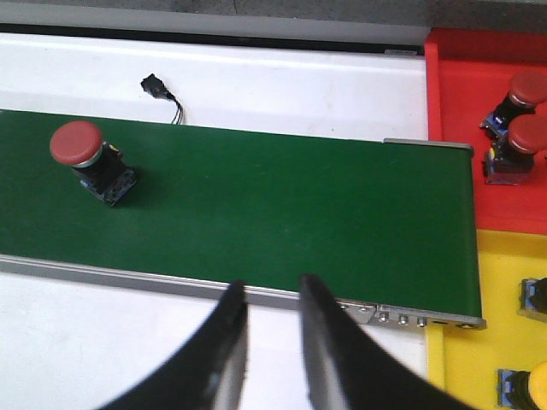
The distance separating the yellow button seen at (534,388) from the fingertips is 0.261 m.
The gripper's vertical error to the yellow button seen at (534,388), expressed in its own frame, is 0.151 m down.
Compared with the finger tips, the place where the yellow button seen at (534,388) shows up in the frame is lower.
